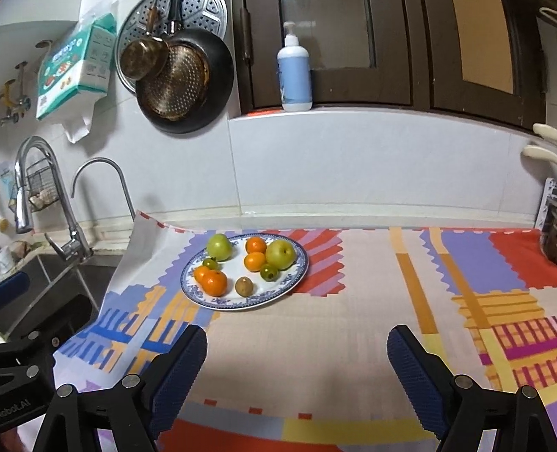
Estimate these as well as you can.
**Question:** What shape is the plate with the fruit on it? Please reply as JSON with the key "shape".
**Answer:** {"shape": "round"}

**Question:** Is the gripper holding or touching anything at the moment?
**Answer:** No, the gripper's fingers are open and holding nothing.

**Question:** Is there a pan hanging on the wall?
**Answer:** Yes, a dark pan is hanging on the wall.

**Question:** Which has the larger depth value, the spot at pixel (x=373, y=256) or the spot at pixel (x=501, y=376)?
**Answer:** spot at pixel (x=373, y=256)

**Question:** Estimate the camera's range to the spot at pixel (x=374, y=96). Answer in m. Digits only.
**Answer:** 0.463

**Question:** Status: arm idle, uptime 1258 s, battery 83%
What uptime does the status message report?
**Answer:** 1258 s

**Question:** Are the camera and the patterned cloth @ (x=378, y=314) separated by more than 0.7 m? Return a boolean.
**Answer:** false

